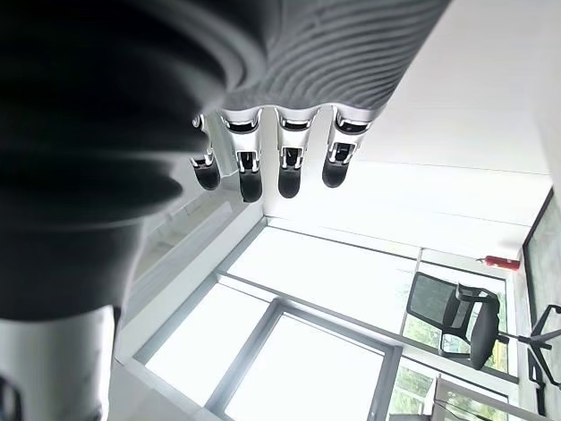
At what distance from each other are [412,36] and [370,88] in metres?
0.02

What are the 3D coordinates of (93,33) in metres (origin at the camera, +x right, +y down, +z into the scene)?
(-0.031, -0.030, 0.048)

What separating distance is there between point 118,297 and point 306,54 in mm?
76

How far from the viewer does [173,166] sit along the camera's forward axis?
0.211 ft

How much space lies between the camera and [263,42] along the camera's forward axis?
2.70 inches

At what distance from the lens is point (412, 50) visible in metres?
0.08

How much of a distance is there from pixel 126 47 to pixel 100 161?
0.79 inches

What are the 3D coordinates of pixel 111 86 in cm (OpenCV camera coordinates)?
(-2.9, -2.1, 4.9)

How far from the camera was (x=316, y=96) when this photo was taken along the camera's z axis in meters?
0.09

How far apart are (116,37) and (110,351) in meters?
0.07

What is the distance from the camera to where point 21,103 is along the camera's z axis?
0.05 metres

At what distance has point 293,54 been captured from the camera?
77 mm

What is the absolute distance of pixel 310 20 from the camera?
2.71 inches

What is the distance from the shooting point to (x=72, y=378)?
5.7cm

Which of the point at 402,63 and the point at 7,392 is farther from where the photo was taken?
the point at 402,63

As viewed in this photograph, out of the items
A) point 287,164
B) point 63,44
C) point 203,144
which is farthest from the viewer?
point 287,164

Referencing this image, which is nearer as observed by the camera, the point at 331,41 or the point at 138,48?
the point at 138,48

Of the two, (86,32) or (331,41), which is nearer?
(86,32)

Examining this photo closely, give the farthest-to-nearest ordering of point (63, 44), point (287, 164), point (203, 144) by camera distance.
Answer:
1. point (287, 164)
2. point (203, 144)
3. point (63, 44)

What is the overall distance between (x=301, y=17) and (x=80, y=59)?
0.155ft

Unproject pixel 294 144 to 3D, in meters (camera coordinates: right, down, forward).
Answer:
(0.007, -0.035, 0.153)

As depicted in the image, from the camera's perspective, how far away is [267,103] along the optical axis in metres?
0.10
